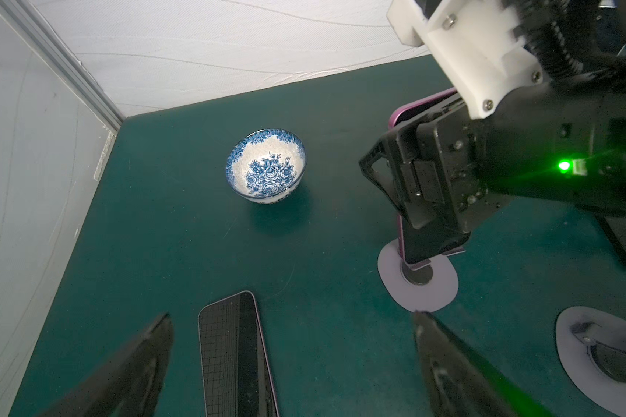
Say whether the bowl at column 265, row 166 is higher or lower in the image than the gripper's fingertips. Higher.
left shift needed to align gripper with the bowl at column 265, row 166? Yes.
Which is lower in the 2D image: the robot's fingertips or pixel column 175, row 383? Pixel column 175, row 383.
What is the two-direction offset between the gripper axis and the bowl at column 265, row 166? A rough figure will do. Left: 38 millimeters and down: 64 millimeters.
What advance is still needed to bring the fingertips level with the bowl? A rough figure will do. About 313 millimeters.
